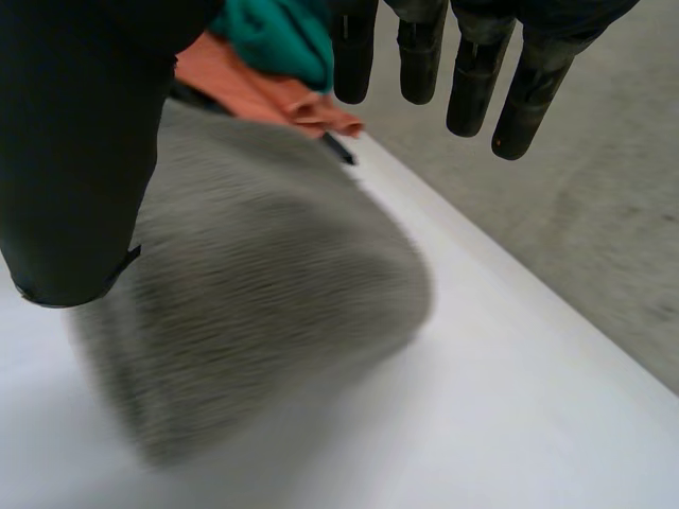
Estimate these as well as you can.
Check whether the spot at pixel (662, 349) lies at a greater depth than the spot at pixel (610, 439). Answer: Yes.
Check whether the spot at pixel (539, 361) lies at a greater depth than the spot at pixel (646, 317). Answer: No.
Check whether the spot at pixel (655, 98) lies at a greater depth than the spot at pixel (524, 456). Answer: Yes.
